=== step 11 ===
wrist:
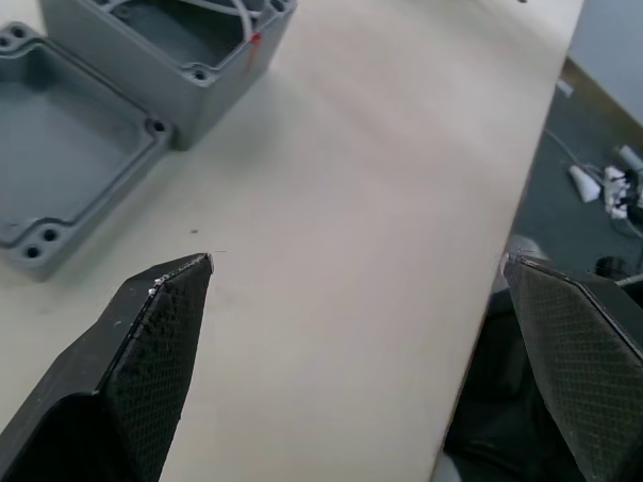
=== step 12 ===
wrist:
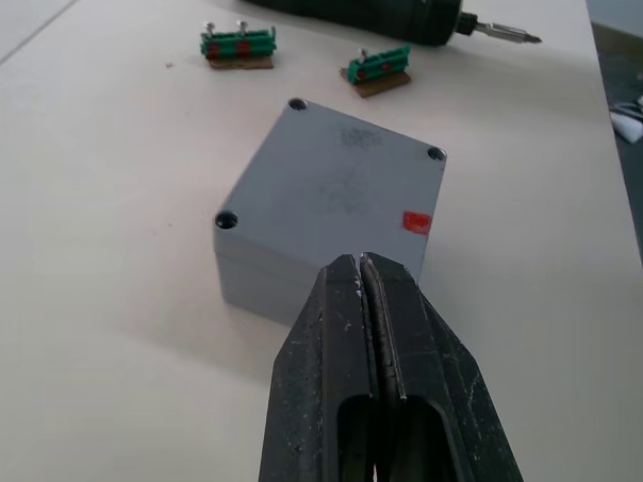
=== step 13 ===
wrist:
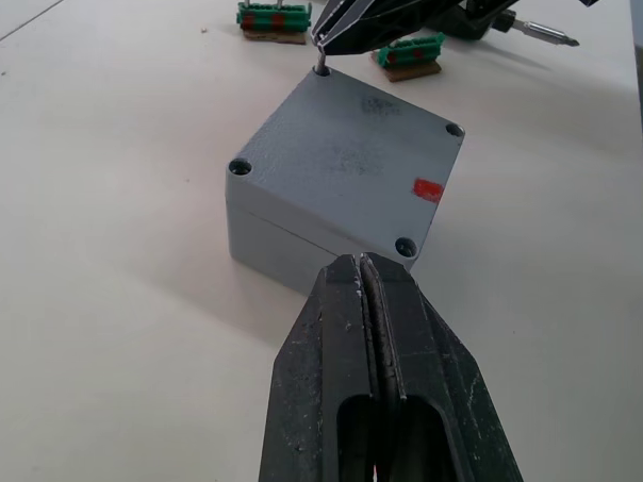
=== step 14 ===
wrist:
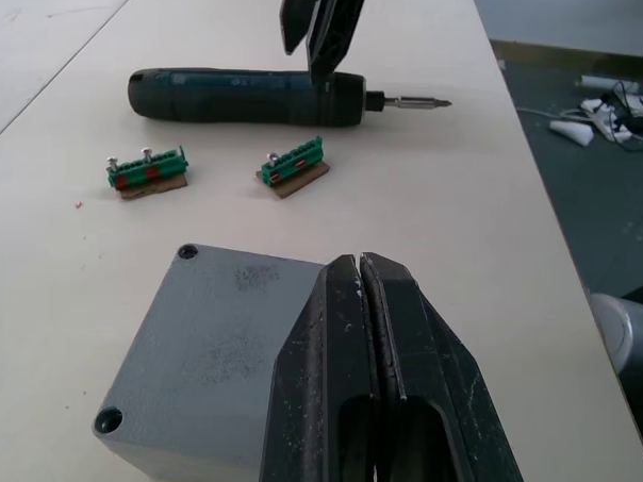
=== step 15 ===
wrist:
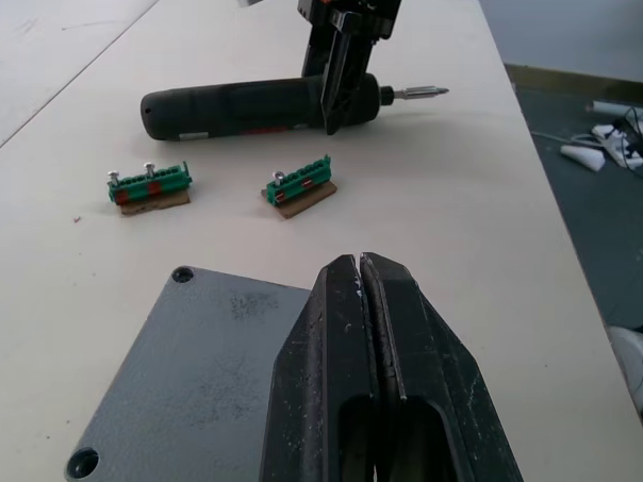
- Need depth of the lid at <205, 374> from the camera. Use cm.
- 11.9 centimetres
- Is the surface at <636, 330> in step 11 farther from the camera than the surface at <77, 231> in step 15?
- no
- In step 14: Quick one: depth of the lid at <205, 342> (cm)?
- 12.9 centimetres
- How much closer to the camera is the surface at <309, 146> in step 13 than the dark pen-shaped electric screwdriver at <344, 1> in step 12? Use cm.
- 12.6 centimetres
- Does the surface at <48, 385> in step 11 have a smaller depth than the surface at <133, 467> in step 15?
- yes
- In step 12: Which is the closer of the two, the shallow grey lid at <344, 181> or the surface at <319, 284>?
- the surface at <319, 284>
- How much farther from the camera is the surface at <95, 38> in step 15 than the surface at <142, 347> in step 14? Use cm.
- 25.1 centimetres
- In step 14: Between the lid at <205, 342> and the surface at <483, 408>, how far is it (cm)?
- 9.2 centimetres
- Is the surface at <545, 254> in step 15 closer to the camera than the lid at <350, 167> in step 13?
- no
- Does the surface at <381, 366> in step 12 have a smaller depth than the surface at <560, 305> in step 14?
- yes
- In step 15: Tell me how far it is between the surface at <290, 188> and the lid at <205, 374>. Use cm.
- 13.5 centimetres
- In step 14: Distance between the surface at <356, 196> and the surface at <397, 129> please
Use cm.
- 7.6 centimetres
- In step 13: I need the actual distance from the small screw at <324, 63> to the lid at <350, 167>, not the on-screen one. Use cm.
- 4.5 centimetres
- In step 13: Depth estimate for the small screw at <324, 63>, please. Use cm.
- 15.3 centimetres
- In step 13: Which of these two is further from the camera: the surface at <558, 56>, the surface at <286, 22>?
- the surface at <558, 56>
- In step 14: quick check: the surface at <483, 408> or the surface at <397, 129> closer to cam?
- the surface at <483, 408>
